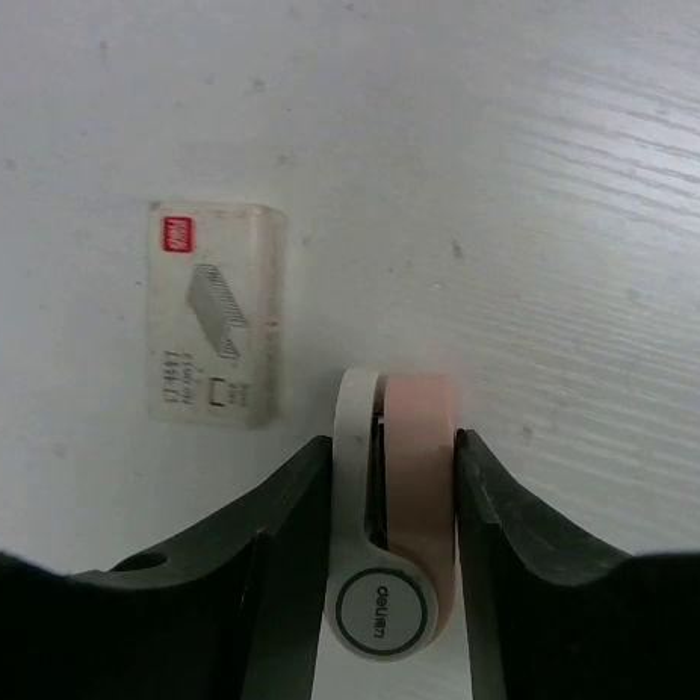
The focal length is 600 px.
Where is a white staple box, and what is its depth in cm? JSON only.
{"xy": [215, 334], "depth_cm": 14.3}
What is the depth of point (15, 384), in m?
0.168
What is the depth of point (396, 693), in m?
0.165
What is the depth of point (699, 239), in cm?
14.3
